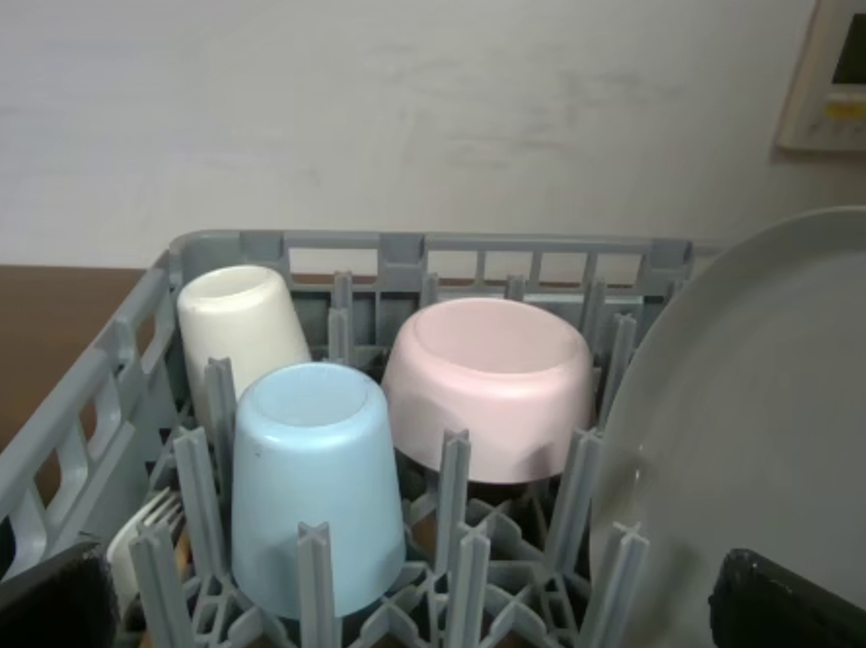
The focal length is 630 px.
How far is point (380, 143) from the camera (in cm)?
57.0
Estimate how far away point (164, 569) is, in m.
0.213
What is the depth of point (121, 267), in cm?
62.3
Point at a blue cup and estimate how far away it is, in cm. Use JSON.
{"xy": [312, 454], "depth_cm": 22.1}
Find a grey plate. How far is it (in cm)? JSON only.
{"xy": [822, 440], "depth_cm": 20.3}
